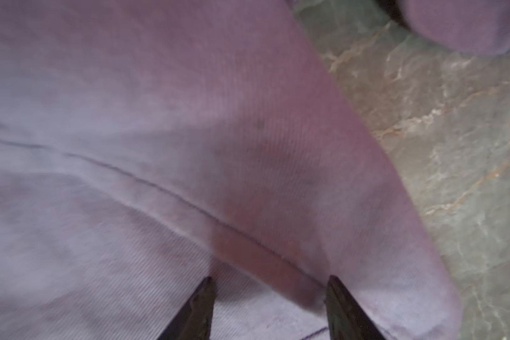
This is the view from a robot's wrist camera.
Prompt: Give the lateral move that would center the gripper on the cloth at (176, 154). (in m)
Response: 0.034 to the left

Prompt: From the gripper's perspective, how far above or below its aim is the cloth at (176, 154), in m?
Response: 0.056 up

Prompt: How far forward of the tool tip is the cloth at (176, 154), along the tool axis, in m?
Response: 0.015

